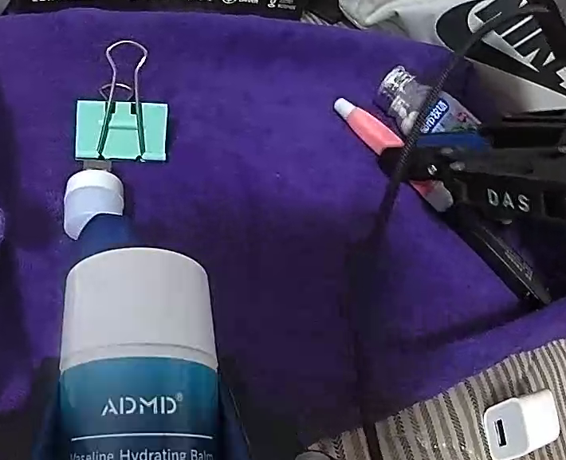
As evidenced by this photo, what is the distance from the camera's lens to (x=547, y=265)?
282 millimetres

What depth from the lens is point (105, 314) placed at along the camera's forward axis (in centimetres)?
8.9

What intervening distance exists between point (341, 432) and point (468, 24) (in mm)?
291

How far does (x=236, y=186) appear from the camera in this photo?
0.227 meters

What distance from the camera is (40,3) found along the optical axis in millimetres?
256

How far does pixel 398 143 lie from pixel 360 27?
14.1 centimetres

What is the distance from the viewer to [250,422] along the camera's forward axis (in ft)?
0.284

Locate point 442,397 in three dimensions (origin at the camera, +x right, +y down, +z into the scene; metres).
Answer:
(0.077, 0.074, 0.209)

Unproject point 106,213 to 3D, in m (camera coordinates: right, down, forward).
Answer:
(-0.064, -0.006, 0.171)

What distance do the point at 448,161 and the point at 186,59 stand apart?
0.478ft

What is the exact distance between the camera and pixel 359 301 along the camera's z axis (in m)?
0.215

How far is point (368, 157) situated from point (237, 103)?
80mm

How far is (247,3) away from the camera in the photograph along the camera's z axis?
32.5 cm

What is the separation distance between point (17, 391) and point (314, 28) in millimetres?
257

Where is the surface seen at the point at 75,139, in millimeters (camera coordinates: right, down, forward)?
(-93, -43, 207)

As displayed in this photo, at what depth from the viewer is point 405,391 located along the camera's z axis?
19.9 cm

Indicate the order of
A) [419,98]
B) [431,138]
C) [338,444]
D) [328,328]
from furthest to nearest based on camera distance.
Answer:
[419,98]
[431,138]
[328,328]
[338,444]

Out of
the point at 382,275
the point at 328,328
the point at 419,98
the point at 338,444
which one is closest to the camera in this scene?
the point at 338,444

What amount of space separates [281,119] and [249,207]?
70 mm

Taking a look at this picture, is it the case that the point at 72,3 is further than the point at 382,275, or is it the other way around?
the point at 72,3

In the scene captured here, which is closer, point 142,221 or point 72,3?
point 142,221

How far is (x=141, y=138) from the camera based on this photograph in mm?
209
